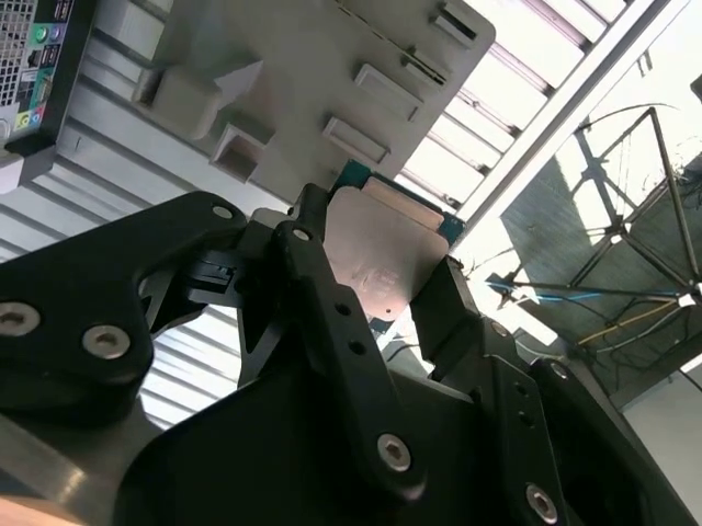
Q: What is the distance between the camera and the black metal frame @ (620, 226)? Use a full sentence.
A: In camera coordinates, the black metal frame @ (620, 226) has a depth of 128.1 centimetres.
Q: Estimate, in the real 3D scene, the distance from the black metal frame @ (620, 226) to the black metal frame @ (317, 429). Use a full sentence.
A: The actual distance between the black metal frame @ (620, 226) and the black metal frame @ (317, 429) is close to 146.4 centimetres.
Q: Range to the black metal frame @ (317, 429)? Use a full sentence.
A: The distance from the camera to the black metal frame @ (317, 429) is 6.9 centimetres.
